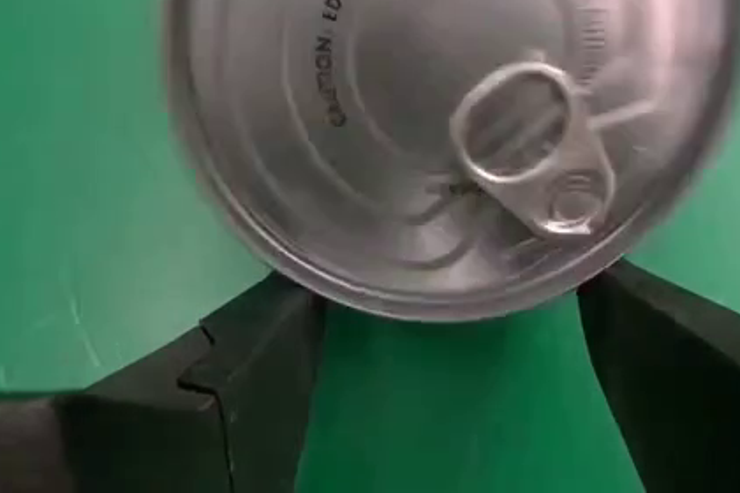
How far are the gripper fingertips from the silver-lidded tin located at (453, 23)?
approx. 48mm

